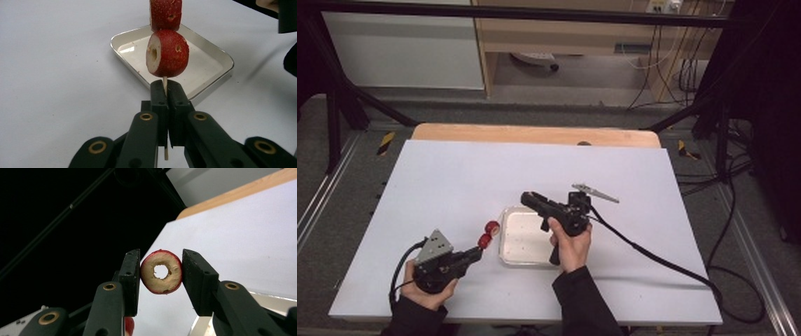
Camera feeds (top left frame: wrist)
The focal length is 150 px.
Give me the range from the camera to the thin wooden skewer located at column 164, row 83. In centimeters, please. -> 9.4cm
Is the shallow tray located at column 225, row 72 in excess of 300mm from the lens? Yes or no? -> no
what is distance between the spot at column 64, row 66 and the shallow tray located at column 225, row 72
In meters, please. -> 0.220m
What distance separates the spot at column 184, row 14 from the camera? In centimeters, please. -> 36.6cm
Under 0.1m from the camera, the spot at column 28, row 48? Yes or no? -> no
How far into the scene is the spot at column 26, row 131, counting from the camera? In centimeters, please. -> 14.3cm
